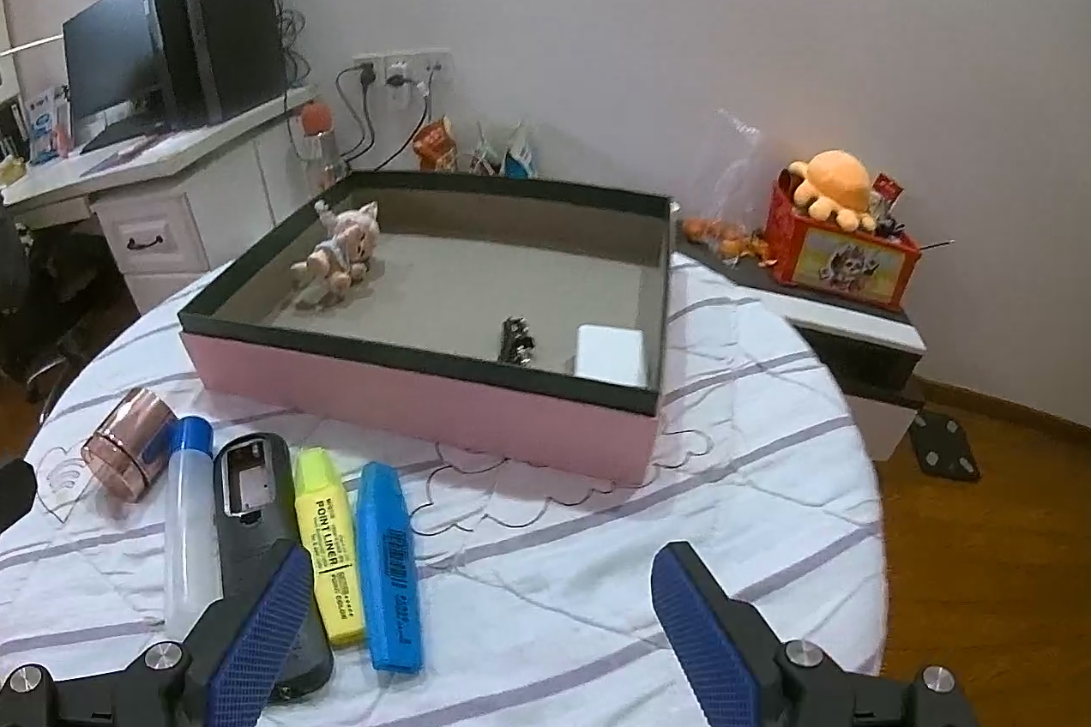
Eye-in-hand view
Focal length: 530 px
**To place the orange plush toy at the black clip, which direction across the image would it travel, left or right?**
left

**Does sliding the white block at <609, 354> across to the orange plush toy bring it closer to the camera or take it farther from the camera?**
farther

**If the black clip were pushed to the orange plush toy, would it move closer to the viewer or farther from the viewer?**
farther

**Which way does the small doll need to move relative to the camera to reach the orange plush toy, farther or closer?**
farther

